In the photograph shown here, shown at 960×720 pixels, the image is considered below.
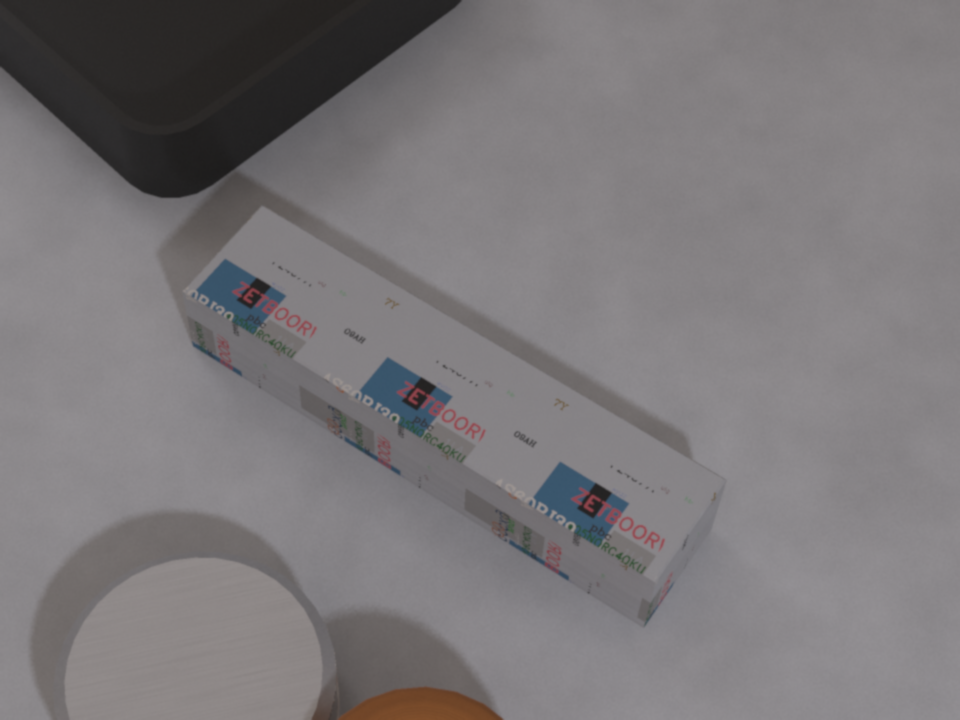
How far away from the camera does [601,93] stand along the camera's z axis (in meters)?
0.73

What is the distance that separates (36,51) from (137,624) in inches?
9.11

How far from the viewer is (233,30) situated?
734mm

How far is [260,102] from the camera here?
68.7cm

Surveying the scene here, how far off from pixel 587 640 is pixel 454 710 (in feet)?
0.29

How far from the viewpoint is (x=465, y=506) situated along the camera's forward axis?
623 mm

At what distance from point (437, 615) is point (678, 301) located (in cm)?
15.1

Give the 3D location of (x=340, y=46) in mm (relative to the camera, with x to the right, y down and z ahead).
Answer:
(-52, -118, 703)

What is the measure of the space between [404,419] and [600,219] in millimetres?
134

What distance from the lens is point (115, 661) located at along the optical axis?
563mm

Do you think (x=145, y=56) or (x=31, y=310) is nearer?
(x=31, y=310)

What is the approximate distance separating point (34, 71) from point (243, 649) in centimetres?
25.4

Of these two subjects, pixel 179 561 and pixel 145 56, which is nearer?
pixel 179 561

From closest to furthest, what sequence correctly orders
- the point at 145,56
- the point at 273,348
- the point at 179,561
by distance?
the point at 179,561
the point at 273,348
the point at 145,56

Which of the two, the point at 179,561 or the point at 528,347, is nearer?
the point at 179,561

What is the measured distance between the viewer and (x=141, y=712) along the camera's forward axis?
555 millimetres

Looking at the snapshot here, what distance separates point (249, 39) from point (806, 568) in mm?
299

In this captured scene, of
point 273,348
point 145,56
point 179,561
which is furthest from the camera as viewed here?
point 145,56

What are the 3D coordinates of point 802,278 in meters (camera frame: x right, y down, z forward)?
(0.118, -0.030, 0.685)

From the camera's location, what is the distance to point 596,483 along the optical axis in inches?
23.49

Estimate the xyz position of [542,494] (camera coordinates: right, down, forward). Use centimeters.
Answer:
(2.0, 4.3, 59.4)

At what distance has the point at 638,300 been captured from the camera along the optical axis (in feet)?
2.22

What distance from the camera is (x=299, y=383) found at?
63.0cm
